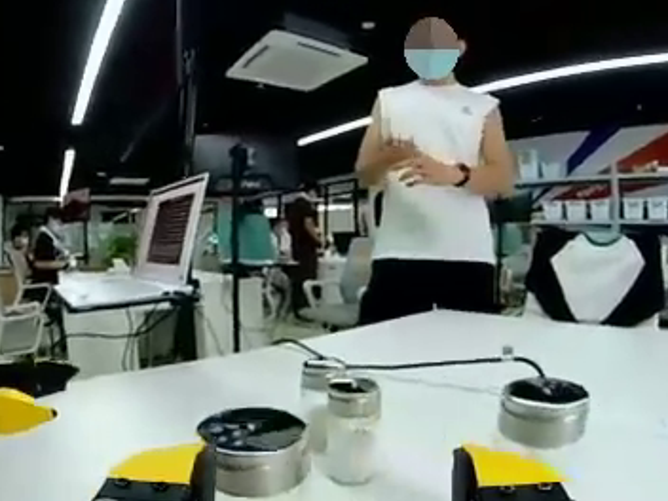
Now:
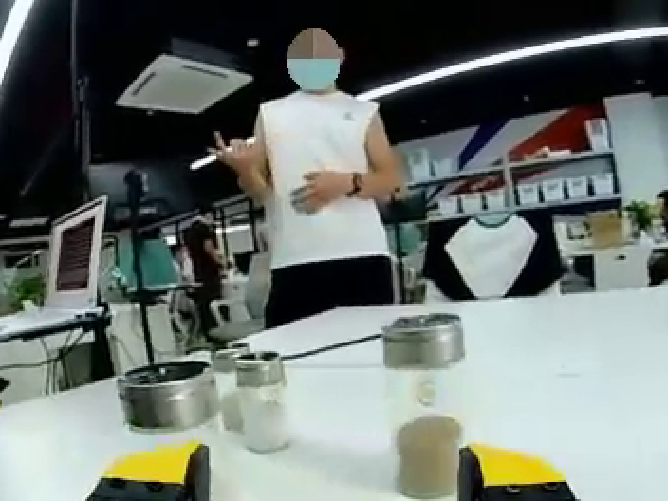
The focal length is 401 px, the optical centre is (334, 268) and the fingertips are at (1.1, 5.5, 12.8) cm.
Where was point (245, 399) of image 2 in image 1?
[334, 425]
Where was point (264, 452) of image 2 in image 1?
[346, 484]
